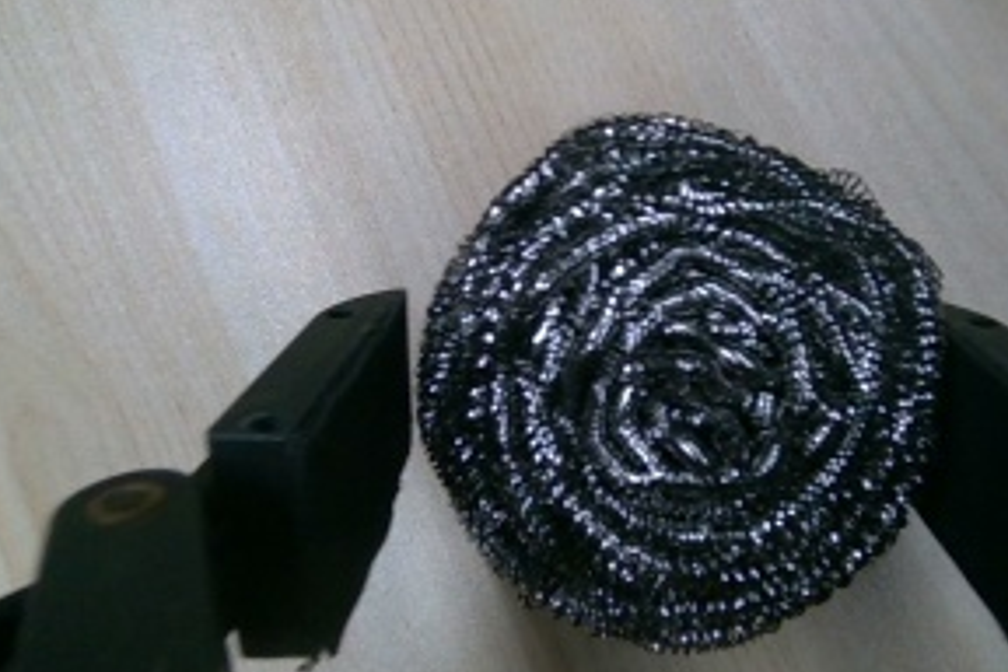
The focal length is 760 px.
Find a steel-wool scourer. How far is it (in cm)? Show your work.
Location: (684, 390)
Edges: (584, 628), (770, 148)
Apparent size = √((770 - 584)² + (628 - 148)²) = 515 px
Physical size ≈ 4.8 cm
Depth = focal length · physical size / apparent size = 760 · 4.8 / 515 = 7.1 cm
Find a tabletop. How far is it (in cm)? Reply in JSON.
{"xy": [96, 127], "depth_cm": 12.1}
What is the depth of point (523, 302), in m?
0.071
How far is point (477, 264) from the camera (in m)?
0.074
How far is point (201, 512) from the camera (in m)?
0.061
